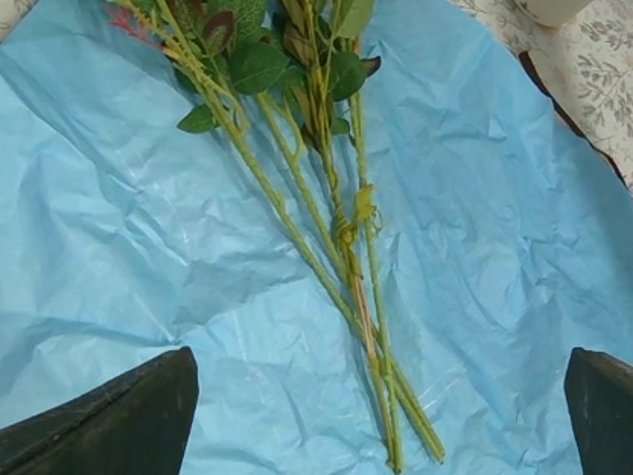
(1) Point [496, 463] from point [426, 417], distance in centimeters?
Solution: About 6.7 cm apart.
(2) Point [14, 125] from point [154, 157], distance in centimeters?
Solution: About 8.8 cm apart.
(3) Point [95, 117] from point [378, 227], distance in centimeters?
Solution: About 19.0 cm apart.
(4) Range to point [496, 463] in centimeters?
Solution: 45.9 cm or so.
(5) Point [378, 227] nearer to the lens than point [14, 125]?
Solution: No
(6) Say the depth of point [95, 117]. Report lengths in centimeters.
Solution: Roughly 40.3 cm from the viewpoint.
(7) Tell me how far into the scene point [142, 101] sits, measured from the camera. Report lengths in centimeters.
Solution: It's roughly 42.4 cm from the lens.
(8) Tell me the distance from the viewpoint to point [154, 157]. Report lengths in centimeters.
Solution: Estimated at 41.7 cm.
